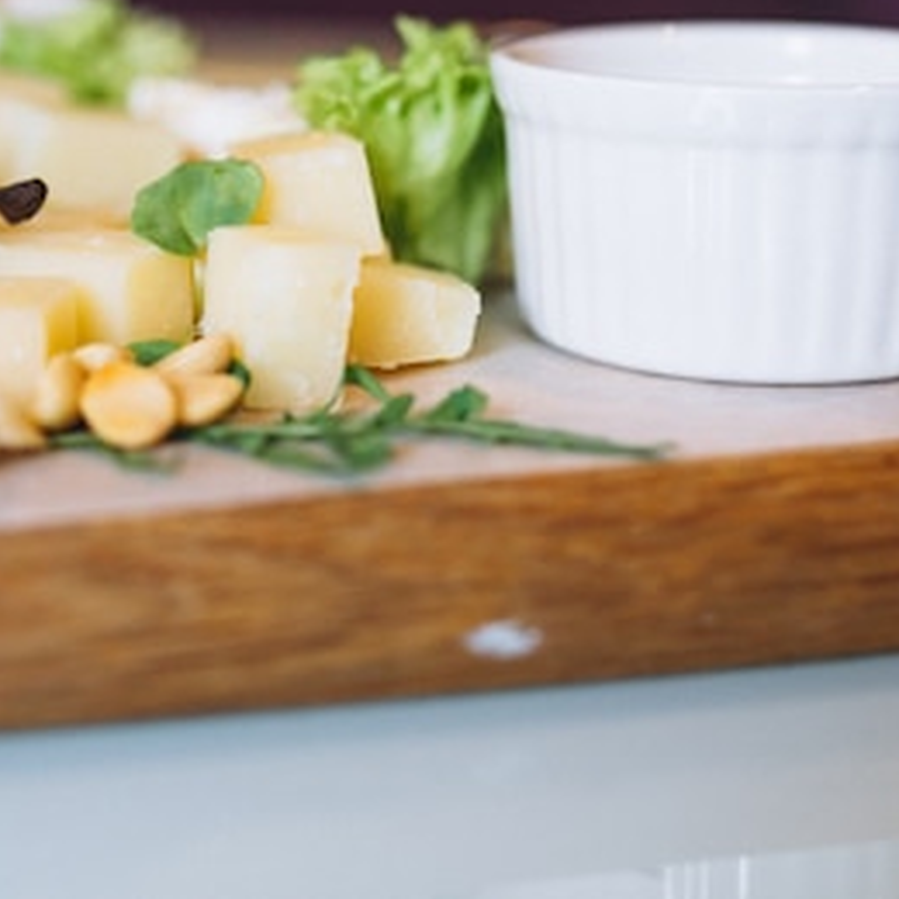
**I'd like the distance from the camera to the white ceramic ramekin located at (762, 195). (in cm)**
41.9

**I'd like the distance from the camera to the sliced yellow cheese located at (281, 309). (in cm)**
41.4

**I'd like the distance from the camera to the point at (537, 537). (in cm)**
38.0

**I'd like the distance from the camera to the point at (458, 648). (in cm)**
37.8

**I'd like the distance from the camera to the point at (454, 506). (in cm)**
37.8

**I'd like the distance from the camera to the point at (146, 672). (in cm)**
37.0

